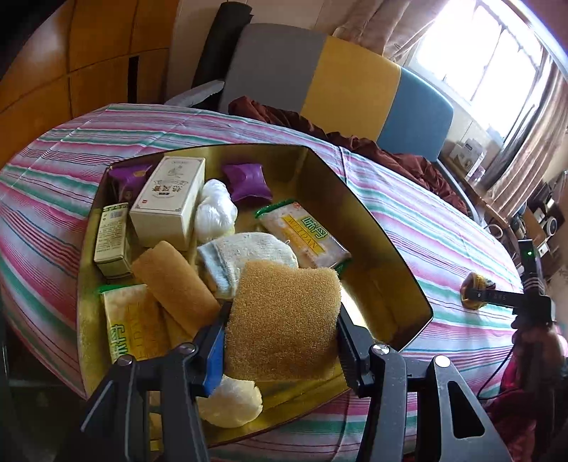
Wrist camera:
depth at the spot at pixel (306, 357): 0.09 m.
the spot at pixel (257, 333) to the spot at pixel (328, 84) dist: 1.00 m.
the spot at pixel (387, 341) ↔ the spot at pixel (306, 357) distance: 0.15 m.
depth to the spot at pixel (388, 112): 0.77 m.
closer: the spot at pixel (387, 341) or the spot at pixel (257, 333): The spot at pixel (257, 333).
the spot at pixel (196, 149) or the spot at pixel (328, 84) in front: The spot at pixel (196, 149).
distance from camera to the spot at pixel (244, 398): 0.11 m.
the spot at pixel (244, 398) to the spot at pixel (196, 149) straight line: 0.25 m.
